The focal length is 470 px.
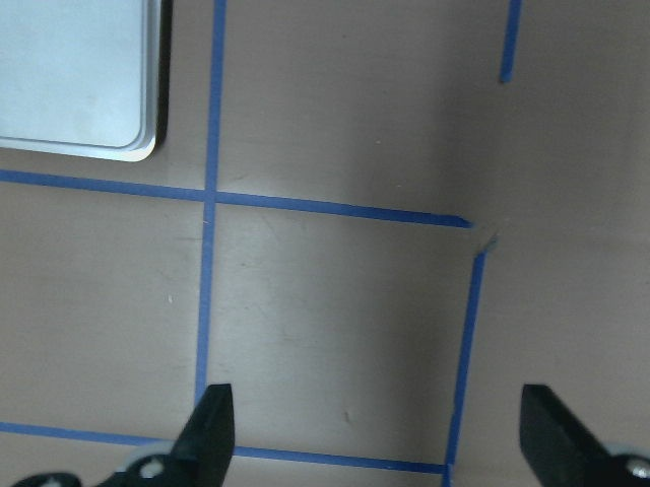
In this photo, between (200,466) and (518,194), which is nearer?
(200,466)

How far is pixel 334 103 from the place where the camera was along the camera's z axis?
396 mm

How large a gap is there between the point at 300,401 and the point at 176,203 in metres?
0.211

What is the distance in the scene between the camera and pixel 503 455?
0.447m

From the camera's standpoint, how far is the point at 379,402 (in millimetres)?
437

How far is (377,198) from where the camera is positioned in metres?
0.409

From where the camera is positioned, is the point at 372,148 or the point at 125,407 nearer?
the point at 372,148

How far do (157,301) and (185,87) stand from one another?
0.187 m

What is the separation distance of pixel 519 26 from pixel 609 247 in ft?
0.679

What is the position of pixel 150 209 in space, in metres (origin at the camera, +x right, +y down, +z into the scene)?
(-0.153, -0.031, 0.407)

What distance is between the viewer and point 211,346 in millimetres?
426

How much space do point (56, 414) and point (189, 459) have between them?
15.85 inches

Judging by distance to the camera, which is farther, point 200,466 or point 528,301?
point 528,301

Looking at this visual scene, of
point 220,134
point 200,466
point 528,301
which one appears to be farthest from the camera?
point 528,301

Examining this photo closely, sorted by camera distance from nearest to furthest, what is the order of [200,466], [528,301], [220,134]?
1. [200,466]
2. [220,134]
3. [528,301]

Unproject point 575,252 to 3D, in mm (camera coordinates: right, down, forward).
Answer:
(220, 6, 419)

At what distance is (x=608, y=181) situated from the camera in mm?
410

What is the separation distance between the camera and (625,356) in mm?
434

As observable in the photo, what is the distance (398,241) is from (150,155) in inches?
8.87

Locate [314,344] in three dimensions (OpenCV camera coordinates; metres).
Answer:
(-0.012, 0.090, 0.428)

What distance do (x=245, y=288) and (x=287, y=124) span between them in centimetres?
14.8

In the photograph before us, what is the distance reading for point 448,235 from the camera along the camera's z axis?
16.33 inches

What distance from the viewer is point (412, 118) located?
1.310 ft
